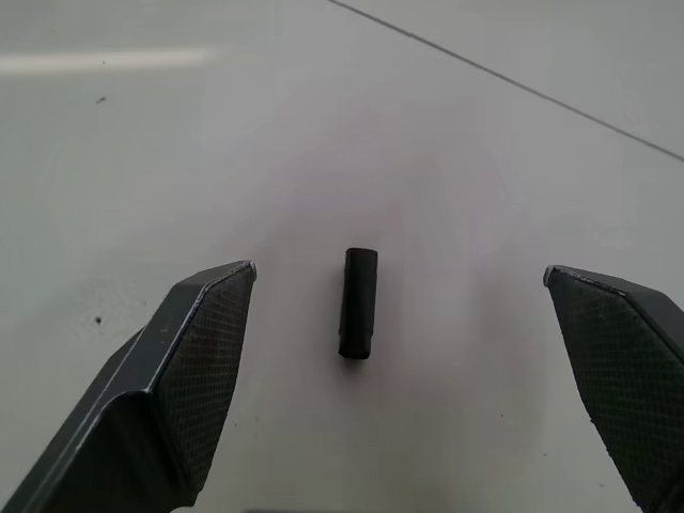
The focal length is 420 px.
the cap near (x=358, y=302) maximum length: 1.4 inches
